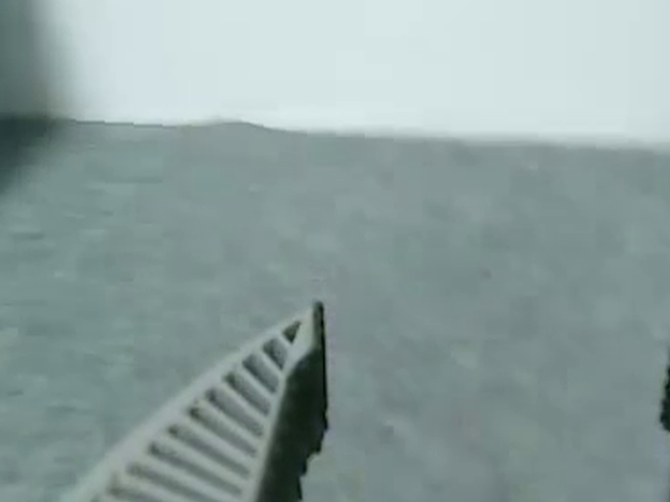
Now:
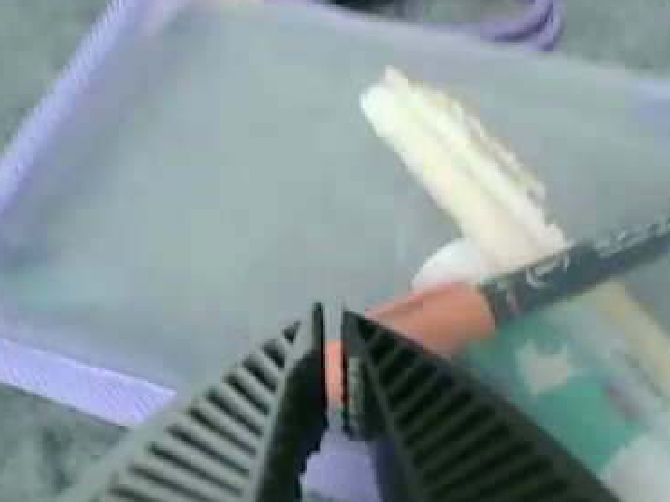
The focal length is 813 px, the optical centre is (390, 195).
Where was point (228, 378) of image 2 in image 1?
on the gripper
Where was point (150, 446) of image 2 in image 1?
on the gripper
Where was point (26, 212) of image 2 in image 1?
out of view
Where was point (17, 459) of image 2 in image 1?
out of view
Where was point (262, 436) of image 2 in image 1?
on the gripper
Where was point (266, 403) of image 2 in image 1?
on the gripper
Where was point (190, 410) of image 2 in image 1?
on the gripper
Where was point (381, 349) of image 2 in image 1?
on the gripper
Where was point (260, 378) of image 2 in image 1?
on the gripper
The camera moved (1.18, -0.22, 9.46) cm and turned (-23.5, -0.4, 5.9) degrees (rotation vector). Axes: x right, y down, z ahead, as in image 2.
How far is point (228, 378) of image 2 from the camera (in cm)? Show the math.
Same point in image 1: it moves with the camera, so can't triangulate
Estimated depth ~ 11.2 cm
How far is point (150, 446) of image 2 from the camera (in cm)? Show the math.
Same point in image 1: it moves with the camera, so can't triangulate
Estimated depth ~ 9.8 cm
